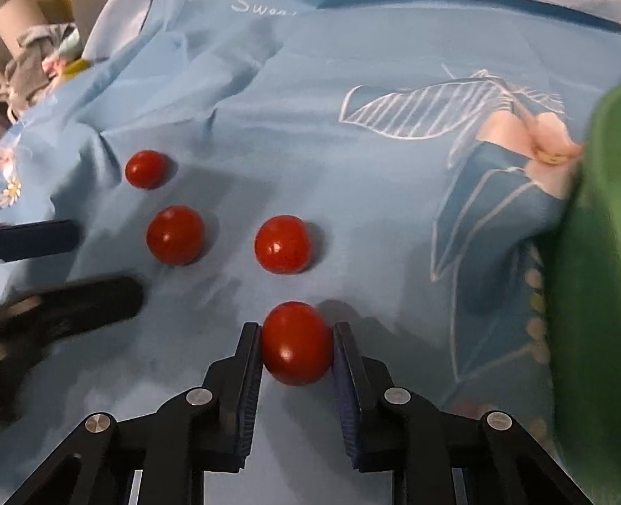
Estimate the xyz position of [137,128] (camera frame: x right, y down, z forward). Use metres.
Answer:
(-0.126, -0.090, 0.215)

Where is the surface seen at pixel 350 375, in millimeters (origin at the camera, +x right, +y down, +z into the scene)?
(11, 34, 89)

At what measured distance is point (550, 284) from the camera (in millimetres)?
99

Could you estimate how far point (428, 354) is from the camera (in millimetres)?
127

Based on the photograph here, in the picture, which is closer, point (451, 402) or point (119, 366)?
point (451, 402)

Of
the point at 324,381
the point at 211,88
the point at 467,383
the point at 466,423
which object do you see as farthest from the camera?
the point at 211,88

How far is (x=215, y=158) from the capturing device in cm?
21.0

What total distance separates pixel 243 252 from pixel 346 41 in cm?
23.0

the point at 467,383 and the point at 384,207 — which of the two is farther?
the point at 384,207

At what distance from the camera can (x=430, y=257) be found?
0.150m

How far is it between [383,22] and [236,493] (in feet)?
1.303

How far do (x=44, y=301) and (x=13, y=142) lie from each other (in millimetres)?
463

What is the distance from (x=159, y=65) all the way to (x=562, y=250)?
16.23 inches

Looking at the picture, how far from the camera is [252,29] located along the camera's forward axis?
0.296m

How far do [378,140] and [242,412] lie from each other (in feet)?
0.507

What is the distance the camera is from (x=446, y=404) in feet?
0.356

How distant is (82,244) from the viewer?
202mm

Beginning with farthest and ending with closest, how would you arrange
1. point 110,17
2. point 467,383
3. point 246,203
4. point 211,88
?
point 110,17 → point 211,88 → point 246,203 → point 467,383

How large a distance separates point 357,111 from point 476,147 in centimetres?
6.8

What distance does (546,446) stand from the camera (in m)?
0.073

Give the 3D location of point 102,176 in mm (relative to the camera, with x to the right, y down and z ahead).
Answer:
(-158, -57, 221)

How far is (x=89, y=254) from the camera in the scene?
0.641 feet

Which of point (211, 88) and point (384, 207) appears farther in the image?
point (211, 88)
